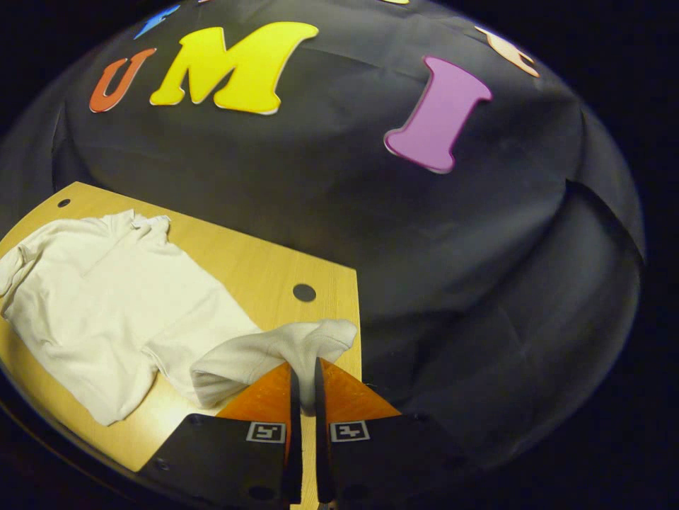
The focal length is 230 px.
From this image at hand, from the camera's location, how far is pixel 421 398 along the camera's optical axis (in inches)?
21.36

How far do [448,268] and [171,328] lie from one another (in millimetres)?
663

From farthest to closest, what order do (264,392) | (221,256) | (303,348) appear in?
(221,256)
(303,348)
(264,392)

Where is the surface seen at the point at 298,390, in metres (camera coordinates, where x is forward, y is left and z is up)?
(0.093, 0.018, -0.076)

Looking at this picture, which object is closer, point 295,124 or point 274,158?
point 295,124

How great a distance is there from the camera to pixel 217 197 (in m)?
0.493

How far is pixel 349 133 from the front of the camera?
0.392 metres

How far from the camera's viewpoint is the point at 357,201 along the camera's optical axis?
499 millimetres

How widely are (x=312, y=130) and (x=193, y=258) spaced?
406 mm

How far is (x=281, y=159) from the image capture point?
1.409ft

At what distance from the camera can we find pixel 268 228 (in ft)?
1.853

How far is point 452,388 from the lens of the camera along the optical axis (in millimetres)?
479

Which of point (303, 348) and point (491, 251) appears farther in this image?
point (491, 251)

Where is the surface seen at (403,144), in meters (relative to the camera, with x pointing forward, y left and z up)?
(0.399, -0.137, 0.251)

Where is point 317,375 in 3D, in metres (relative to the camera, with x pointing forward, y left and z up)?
(0.111, 0.010, -0.077)

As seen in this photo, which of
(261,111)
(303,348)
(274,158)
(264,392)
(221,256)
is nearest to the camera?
(264,392)

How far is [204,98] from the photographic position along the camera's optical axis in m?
0.312

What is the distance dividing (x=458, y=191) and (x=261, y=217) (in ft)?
1.589

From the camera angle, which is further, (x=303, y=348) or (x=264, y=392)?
(x=303, y=348)

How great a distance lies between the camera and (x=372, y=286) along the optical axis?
660mm

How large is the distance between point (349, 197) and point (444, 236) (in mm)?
264

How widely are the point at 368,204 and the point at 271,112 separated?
1.009 feet

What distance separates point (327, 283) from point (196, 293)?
311 millimetres
